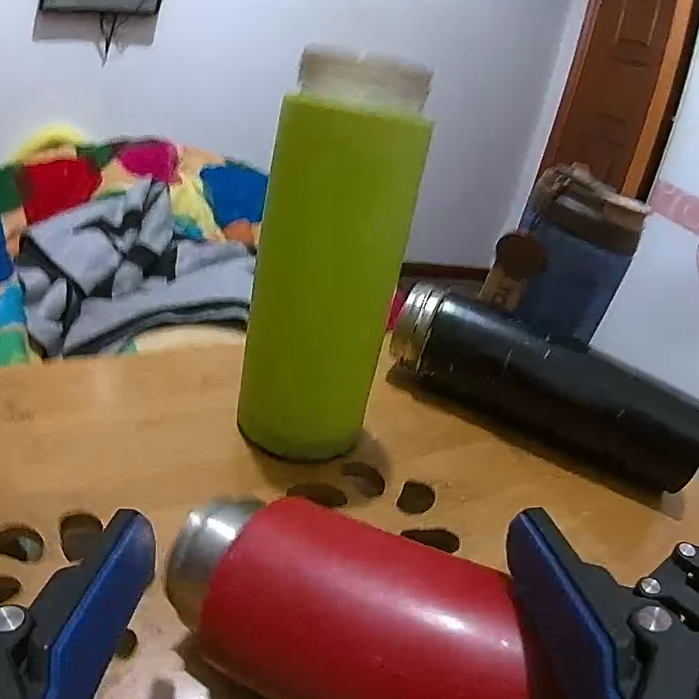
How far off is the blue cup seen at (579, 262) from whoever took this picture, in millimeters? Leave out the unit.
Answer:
285
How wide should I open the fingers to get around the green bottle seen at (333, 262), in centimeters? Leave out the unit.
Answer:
6.0
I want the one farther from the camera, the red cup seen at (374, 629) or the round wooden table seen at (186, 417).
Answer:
round wooden table
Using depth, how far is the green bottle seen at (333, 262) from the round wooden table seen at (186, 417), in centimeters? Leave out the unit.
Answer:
12.0
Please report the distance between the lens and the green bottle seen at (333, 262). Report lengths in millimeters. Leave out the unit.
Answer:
193
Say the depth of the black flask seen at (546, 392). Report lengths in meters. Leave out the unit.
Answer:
0.274
